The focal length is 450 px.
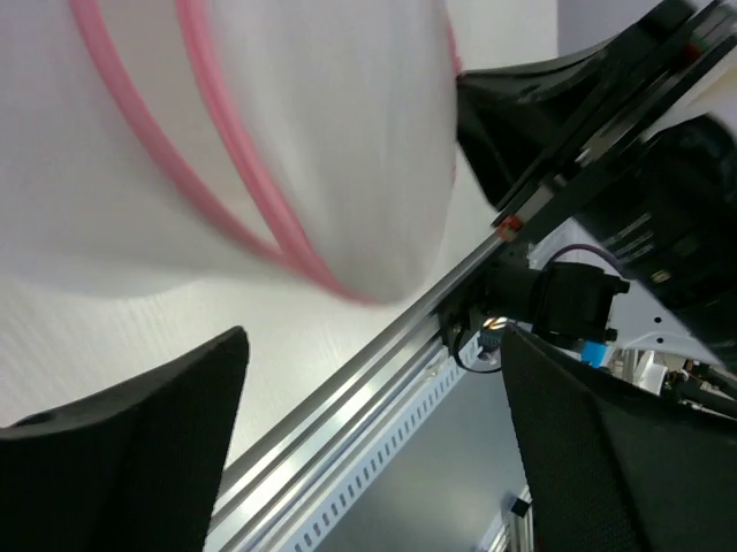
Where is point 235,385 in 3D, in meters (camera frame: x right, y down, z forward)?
(-0.042, 0.032, 0.135)

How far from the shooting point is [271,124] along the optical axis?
0.940 feet

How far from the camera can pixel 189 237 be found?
26.0cm

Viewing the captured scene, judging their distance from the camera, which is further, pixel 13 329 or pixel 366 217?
pixel 366 217

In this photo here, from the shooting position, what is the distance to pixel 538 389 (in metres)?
0.112

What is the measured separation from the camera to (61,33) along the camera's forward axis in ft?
0.648

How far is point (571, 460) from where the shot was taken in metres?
0.093

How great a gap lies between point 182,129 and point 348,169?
131 millimetres

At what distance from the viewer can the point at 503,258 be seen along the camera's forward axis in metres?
0.551

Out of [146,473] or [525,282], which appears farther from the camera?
[525,282]

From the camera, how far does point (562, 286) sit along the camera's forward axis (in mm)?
449

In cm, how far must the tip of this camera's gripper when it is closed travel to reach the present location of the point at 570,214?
9.1

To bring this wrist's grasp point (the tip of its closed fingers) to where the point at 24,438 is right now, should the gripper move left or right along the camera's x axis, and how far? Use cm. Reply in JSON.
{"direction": "left", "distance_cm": 4.6}

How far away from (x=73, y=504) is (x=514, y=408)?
0.109m

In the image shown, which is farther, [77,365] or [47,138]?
[77,365]

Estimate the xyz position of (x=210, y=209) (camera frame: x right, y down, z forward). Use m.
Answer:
(-0.097, -0.041, 0.266)

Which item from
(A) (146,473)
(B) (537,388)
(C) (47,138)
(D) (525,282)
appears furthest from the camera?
(D) (525,282)

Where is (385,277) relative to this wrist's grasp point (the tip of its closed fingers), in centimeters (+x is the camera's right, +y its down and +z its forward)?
(1.1, -1.9, 25.5)

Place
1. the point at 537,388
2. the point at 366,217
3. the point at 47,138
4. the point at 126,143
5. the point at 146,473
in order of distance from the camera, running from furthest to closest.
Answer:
the point at 366,217, the point at 126,143, the point at 47,138, the point at 537,388, the point at 146,473

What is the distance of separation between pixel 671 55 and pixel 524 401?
0.128m

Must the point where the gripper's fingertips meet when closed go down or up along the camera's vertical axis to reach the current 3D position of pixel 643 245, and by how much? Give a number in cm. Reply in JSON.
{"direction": "up", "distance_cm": 3.2}

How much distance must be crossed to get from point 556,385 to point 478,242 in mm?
432

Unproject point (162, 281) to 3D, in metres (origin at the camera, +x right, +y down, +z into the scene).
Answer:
(-0.119, 0.001, 0.253)

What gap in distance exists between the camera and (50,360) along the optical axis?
21.8cm

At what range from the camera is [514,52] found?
1.642 feet

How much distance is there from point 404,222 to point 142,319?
0.236 m
